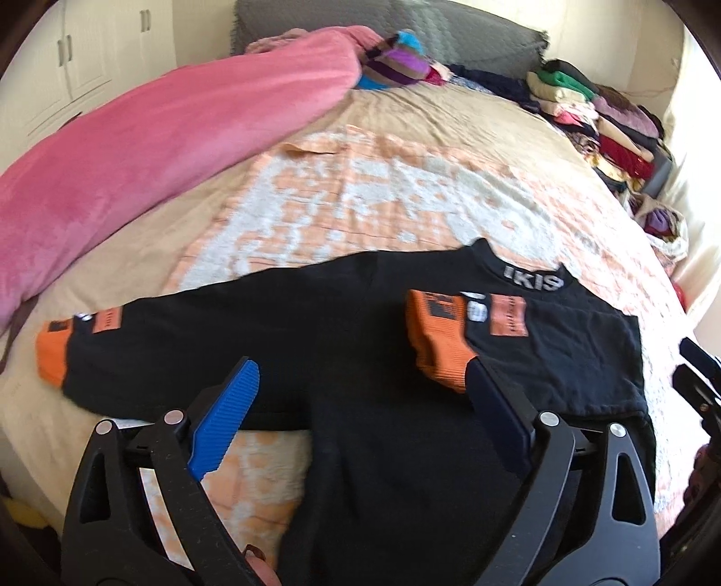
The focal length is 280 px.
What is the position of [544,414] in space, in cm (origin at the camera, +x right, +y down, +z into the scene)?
(5.6, 3.9, 6.5)

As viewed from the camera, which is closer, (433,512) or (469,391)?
(469,391)

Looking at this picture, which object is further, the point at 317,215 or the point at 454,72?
the point at 454,72

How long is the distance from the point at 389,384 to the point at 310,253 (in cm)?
16.0

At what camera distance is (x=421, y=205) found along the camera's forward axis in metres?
0.362

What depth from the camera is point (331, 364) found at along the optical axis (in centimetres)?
20.3

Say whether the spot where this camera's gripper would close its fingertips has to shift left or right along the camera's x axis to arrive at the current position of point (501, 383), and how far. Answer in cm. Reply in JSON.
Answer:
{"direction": "right", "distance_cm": 4.9}

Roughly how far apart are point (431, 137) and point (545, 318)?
483mm

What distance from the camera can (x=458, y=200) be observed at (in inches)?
15.06

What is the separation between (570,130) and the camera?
1004 mm

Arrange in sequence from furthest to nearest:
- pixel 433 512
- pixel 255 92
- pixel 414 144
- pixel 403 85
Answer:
pixel 403 85, pixel 414 144, pixel 255 92, pixel 433 512

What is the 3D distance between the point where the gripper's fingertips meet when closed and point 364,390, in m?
0.071

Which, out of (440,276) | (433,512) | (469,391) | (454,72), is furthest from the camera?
(454,72)

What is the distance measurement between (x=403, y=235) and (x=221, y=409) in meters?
0.282

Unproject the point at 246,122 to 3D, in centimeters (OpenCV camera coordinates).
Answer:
(-19.8, -28.9, 39.4)

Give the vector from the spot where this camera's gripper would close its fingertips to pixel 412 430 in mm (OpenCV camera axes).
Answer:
(37, 66, 45)

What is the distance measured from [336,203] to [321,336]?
0.644 ft

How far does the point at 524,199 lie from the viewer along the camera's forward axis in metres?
0.403

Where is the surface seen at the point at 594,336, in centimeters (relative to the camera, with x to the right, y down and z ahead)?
(27.8, 5.7, 24.0)

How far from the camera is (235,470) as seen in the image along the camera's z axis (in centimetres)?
15.4

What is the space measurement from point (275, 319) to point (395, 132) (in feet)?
1.686

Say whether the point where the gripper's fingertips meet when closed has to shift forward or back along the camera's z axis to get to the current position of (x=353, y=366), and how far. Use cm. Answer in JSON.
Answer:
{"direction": "forward", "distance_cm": 7.3}

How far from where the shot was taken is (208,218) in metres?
0.319

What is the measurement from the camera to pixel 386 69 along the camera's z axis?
30.37 inches

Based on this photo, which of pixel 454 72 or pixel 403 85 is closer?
pixel 403 85

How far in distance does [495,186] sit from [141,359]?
55.0cm

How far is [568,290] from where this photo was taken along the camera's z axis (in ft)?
0.899
